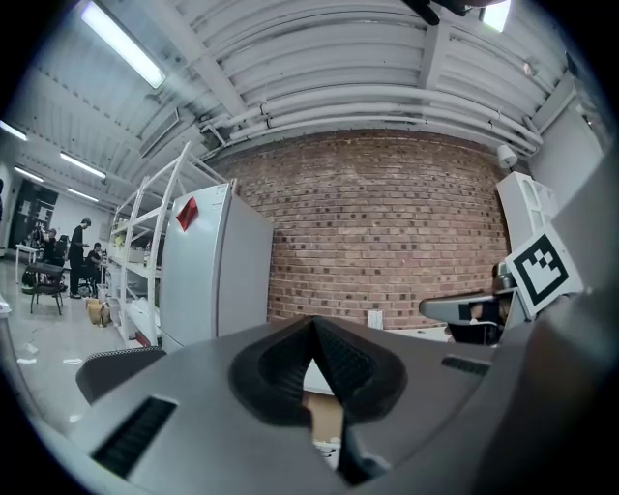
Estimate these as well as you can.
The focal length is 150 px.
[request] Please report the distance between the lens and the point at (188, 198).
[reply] 659 mm.
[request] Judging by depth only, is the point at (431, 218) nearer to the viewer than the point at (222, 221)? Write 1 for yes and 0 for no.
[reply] 0
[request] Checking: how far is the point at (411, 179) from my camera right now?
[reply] 991 mm.
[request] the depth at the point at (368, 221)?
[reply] 1018 mm.
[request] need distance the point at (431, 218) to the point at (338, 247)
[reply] 768 mm.
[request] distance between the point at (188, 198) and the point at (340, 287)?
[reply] 1108 mm.
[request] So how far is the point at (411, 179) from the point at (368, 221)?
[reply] 553 mm.
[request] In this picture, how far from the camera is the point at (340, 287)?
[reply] 980 mm.
